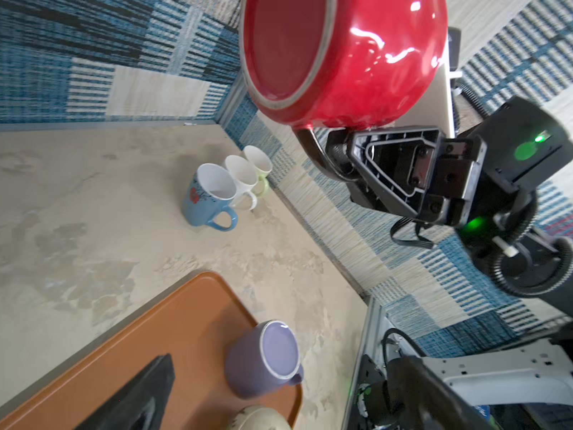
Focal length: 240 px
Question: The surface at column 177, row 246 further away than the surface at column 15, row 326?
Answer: Yes.

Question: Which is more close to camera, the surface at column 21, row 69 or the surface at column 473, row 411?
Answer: The surface at column 473, row 411.

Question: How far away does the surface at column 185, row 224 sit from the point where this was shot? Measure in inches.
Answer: 18.8 inches.

